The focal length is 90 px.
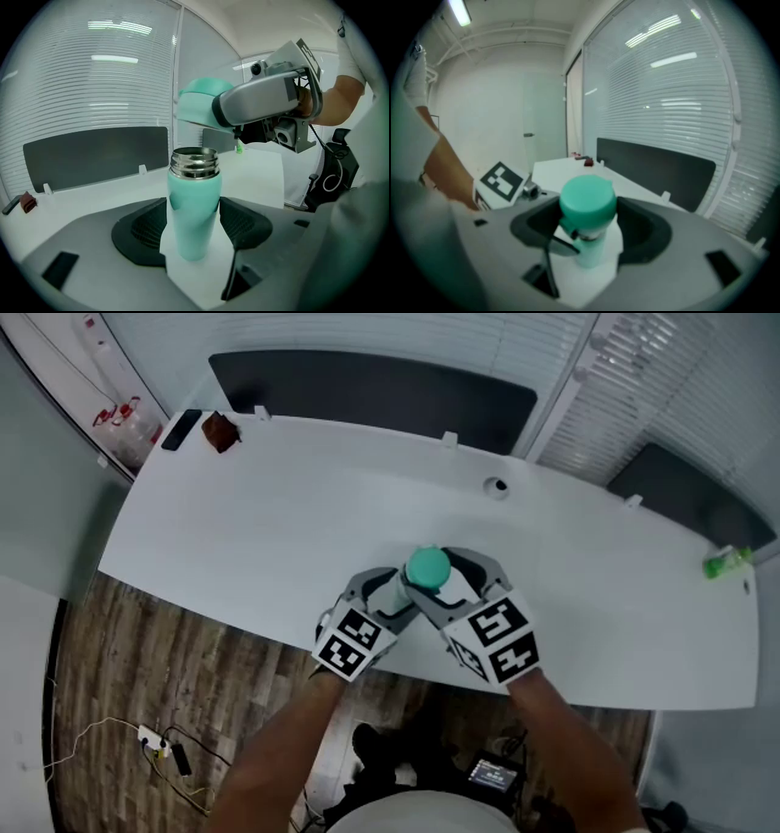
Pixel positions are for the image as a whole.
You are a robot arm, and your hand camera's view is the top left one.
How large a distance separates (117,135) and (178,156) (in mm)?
422

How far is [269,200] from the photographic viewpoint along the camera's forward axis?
25.9 centimetres

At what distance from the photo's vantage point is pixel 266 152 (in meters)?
1.06

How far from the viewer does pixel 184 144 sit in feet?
2.15

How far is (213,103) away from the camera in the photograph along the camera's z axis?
59 millimetres

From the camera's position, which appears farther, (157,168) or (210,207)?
(157,168)

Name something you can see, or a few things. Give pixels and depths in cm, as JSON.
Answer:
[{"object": "mint-green lid", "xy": [199, 103], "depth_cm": 6.6}, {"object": "mint-green bottle", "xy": [193, 197], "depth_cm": 7.9}]

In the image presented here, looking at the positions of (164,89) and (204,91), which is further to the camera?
(164,89)

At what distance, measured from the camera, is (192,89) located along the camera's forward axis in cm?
6.8

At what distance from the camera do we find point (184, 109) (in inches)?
2.90

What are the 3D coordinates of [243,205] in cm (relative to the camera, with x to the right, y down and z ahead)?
(4.1, 4.2, 6.5)

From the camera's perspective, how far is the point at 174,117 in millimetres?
553

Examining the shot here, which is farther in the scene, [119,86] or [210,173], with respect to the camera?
[119,86]

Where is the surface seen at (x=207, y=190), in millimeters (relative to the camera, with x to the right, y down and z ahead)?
(12, 33, 80)

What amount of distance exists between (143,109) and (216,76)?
0.80 meters

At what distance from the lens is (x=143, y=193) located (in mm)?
306

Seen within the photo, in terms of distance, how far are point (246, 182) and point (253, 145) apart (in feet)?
3.56

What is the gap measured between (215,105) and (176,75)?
2.210 feet
